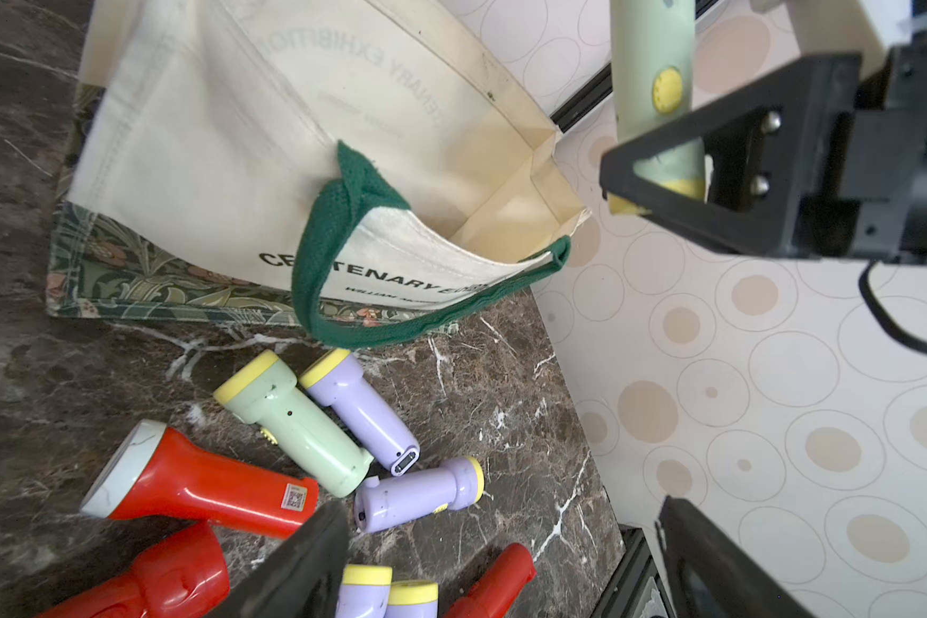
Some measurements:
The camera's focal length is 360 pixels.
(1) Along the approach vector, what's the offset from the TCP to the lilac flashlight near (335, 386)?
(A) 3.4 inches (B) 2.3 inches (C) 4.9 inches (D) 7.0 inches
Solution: (D) 7.0 inches
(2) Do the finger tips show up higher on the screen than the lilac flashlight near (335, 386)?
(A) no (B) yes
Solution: (A) no
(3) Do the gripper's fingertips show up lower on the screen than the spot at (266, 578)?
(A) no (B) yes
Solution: (A) no
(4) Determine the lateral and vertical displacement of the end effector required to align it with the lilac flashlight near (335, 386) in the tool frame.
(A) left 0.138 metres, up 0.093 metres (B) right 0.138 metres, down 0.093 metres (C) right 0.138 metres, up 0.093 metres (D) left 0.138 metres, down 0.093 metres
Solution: (D) left 0.138 metres, down 0.093 metres
